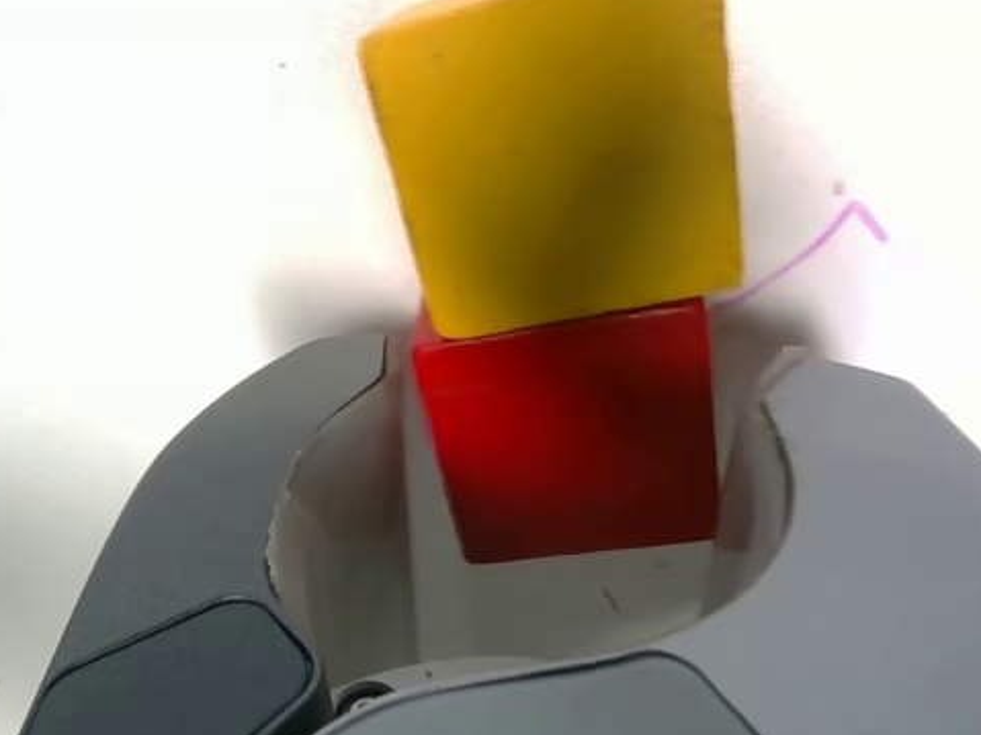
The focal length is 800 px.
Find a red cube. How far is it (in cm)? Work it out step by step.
Position in the image: (570, 426)
Opposite edges: (434, 440), (714, 423)
Span in the image = √((714 − 434)² + (440 − 423)²) = 281 px
Physical span ≈ 4.0 cm
Distance from the camera = focal length × physical span / span in the image = 800 × 4.0 / 281 = 11.4 cm
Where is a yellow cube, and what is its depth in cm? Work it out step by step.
Position in the image: (551, 101)
Opposite edges: (395, 182), (730, 102)
Span in the image = √((730 − 395)² + (182 − 102)²) = 344 px
Physical span ≈ 4.0 cm
Distance from the camera = focal length × physical span / span in the image = 800 × 4.0 / 344 = 9.3 cm
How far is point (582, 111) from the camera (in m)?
0.094
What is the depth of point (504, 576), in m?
0.185
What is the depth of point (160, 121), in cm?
14.0
